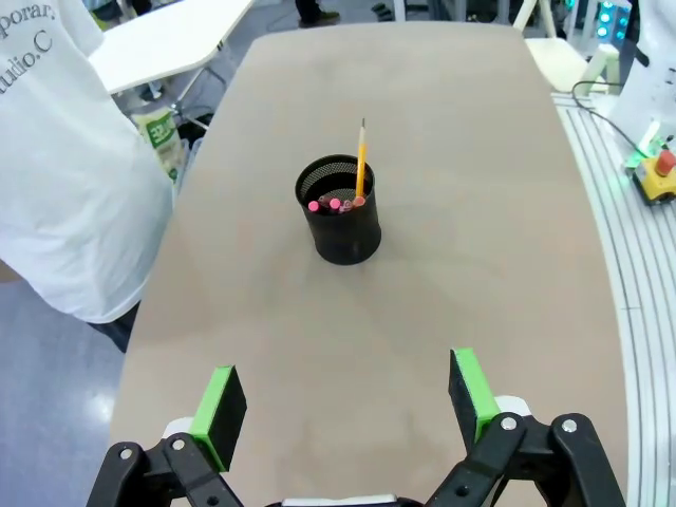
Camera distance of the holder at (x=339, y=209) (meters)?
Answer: That's 0.355 m.
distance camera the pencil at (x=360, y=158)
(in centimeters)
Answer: The depth is 38.6 cm.
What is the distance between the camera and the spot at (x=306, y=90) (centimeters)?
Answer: Approximately 63.8 cm.
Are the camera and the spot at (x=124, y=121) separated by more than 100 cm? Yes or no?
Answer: No.
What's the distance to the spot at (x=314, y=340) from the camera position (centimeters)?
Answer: It's about 41.2 cm away.
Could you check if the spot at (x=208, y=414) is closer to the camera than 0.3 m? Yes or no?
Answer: Yes.
